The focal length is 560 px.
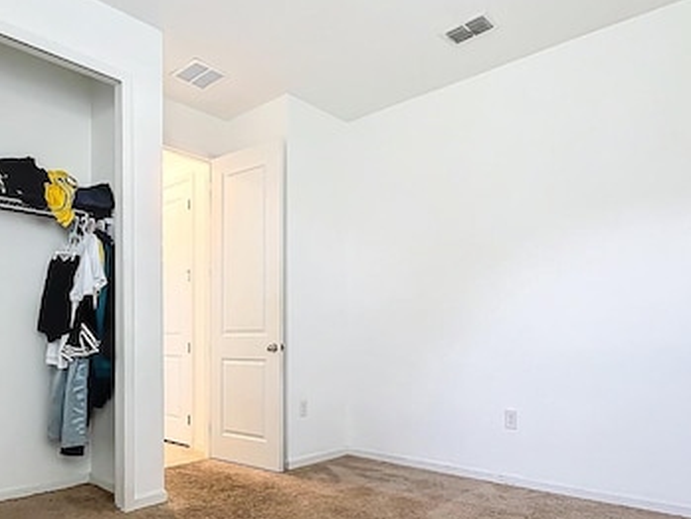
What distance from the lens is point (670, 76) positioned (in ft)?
10.8

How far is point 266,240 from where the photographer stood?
4.04 m

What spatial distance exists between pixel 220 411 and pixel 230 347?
0.49 m

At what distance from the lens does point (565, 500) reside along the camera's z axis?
3126mm

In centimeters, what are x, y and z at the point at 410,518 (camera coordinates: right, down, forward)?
(33, 132, 272)

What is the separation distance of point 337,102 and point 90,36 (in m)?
1.87

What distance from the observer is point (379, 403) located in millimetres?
4182

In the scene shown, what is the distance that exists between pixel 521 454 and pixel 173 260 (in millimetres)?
3166

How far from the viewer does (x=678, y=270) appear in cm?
310

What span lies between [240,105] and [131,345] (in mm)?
2190

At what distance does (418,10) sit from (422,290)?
174cm

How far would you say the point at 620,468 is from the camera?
311cm

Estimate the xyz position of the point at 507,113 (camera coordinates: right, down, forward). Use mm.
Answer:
(1015, -892, 3848)

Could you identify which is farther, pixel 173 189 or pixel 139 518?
pixel 173 189

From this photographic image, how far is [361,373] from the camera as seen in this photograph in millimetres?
4331

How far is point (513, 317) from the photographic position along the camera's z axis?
3.63 meters

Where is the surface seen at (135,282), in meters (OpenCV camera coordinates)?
(-1.12, 0.13, 2.90)

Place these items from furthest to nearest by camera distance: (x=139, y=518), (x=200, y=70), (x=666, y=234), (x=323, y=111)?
(x=323, y=111) → (x=200, y=70) → (x=666, y=234) → (x=139, y=518)

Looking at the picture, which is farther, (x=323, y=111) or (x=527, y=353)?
(x=323, y=111)

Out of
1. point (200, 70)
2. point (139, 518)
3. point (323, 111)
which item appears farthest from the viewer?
point (323, 111)

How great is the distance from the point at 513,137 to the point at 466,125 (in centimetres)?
37

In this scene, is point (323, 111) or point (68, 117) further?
point (323, 111)

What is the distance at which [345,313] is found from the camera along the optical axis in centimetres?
446
